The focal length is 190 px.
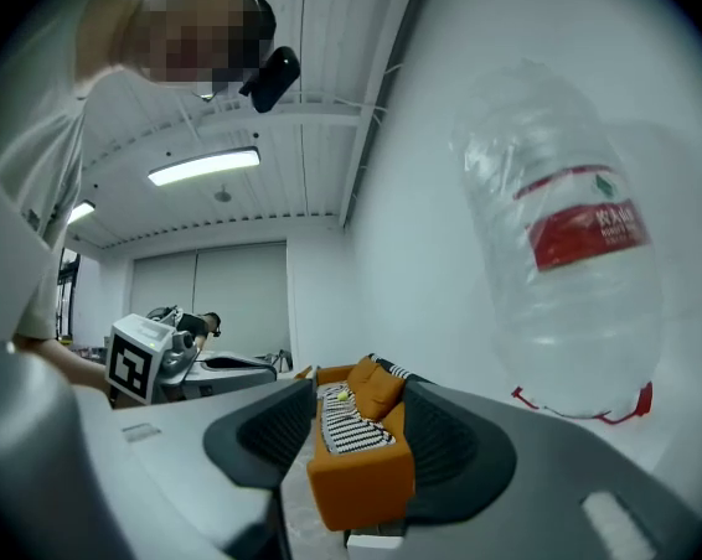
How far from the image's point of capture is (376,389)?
3.841 feet

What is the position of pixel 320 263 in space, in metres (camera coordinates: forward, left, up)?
(2.963, 0.482, 0.268)

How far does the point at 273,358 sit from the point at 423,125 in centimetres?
311.5

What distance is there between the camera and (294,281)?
284.4cm

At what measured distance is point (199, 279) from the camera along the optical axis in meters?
2.847

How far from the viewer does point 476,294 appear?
610 millimetres

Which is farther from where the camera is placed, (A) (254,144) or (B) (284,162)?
(B) (284,162)

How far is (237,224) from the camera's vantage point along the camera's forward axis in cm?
291.7

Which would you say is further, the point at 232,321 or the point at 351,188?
the point at 232,321

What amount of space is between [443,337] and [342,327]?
202.1 centimetres

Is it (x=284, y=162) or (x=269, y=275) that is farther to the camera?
(x=269, y=275)

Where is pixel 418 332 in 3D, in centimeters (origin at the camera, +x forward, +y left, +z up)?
(107.4, -41.1, -32.0)

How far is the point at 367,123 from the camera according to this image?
4.375ft

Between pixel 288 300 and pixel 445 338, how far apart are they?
7.901ft

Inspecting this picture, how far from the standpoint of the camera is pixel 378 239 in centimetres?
171.4

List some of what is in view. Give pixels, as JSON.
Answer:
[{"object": "bottle", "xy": [573, 249]}]

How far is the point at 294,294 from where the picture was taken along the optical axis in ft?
9.179

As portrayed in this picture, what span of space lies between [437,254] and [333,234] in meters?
2.462
